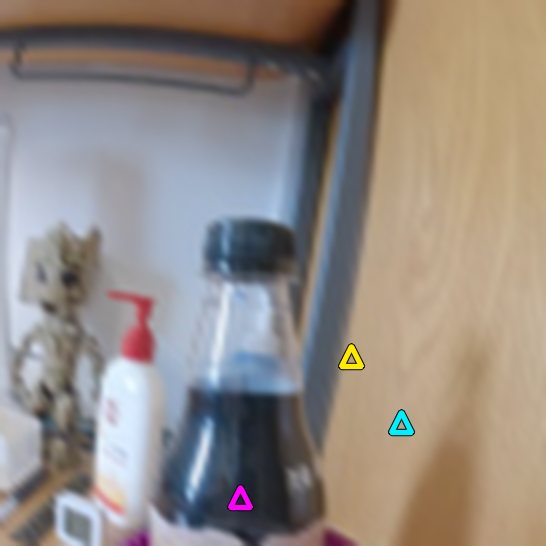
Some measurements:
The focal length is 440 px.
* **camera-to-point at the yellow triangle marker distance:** 39 centimeters
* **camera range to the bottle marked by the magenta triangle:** 9 centimeters
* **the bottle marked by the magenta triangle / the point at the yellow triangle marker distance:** 31 centimeters
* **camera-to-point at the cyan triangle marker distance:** 27 centimeters
